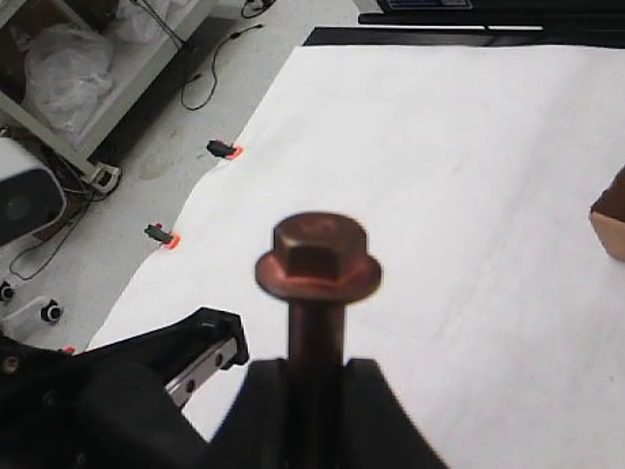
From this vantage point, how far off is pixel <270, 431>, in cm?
9.2cm.
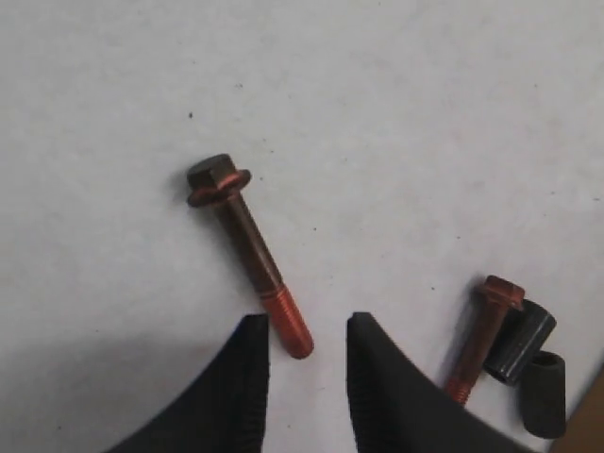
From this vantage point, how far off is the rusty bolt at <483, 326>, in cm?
19.4cm.
